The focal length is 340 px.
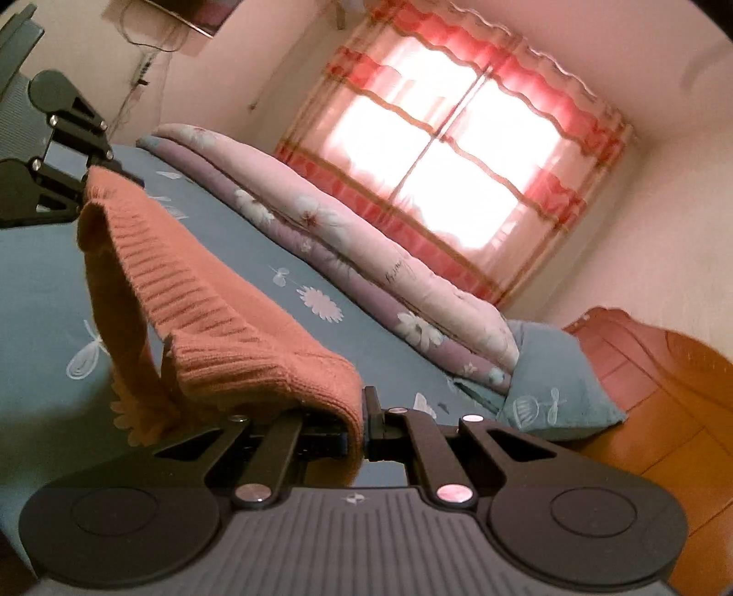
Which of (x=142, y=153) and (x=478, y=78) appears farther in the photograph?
(x=478, y=78)

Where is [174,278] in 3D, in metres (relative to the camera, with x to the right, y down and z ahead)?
(-0.071, -0.015, 0.123)

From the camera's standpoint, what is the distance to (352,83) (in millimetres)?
2245

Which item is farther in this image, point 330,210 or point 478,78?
point 478,78

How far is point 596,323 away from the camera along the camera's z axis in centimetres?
134.1

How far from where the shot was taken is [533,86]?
1889 millimetres

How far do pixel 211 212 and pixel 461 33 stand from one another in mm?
2454

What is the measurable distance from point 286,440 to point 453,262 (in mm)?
2486

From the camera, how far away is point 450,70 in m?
2.03

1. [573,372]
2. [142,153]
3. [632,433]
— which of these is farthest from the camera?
[142,153]

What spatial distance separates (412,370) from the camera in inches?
37.06

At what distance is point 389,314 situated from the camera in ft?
3.53

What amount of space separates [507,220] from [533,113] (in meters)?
0.89

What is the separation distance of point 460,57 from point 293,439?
9.445 feet

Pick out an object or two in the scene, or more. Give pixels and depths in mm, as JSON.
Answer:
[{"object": "red-and-white checked curtain", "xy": [463, 151], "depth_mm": 2188}]

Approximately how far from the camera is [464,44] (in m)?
1.93

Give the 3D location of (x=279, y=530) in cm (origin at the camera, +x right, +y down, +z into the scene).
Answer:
(-1.2, 3.5, 4.8)

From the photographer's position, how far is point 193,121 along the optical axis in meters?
1.86
